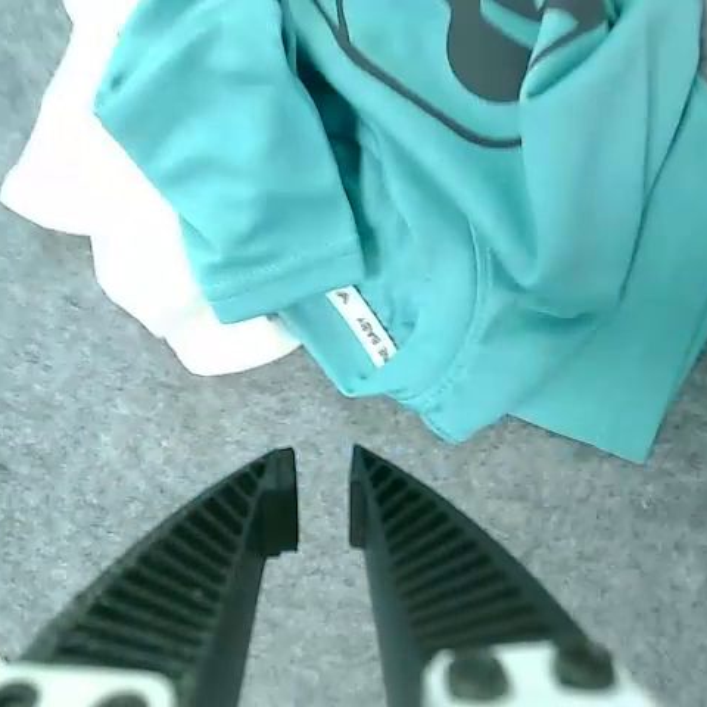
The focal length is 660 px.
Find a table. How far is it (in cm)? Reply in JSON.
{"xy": [13, 414], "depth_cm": 29.3}
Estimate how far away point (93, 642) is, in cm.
8.2
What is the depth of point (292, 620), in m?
0.268
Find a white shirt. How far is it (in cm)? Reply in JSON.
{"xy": [86, 192], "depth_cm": 25.9}
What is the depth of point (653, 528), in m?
0.235
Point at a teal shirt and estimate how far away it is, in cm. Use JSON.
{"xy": [501, 221], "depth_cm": 21.2}
